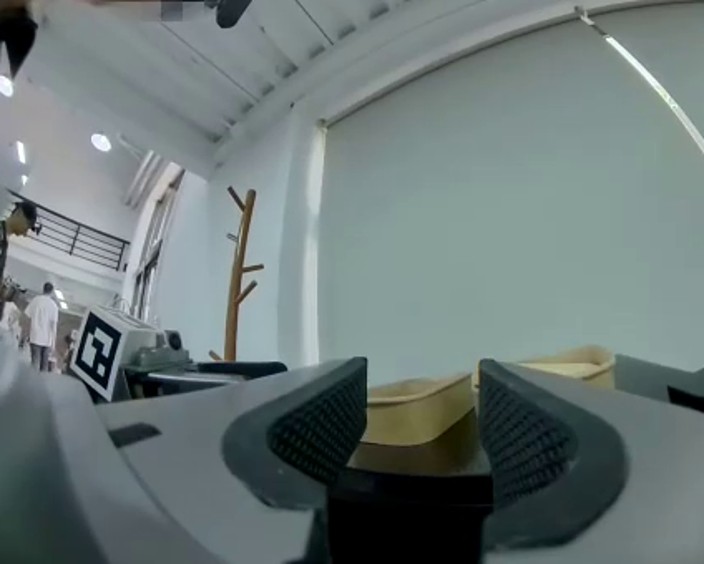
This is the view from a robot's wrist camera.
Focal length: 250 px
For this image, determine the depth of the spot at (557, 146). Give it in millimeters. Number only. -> 619
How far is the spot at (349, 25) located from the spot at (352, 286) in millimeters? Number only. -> 1569
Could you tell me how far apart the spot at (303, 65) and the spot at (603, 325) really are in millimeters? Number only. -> 2133
